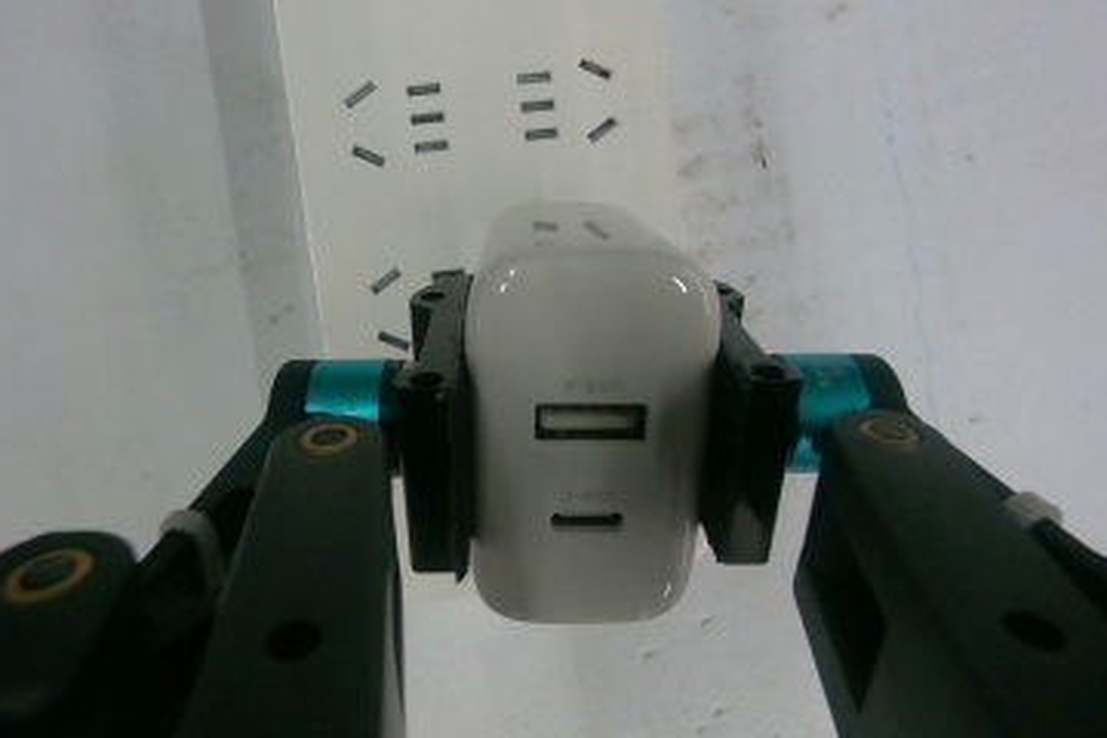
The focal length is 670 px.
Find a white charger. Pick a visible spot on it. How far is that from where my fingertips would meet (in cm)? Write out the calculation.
Where the fingertips would meet: pixel (568, 407), depth ≈ 11.2 cm
White charger: pixel (591, 302), depth ≈ 9.0 cm
Ahead = object depth - fingertip depth = 9.0 - 11.2 = -2.2 cm
Right of the fingertips ≈ 0.1 cm
Down from the fingertips ≈ -1.5 cm
Distance = √(ahead² + right² + down²) = √((-2.2)² + 0.1² + (-1.5)²) = 2.7 cm
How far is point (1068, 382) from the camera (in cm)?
19.6
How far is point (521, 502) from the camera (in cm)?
9.8
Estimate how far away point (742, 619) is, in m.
0.194
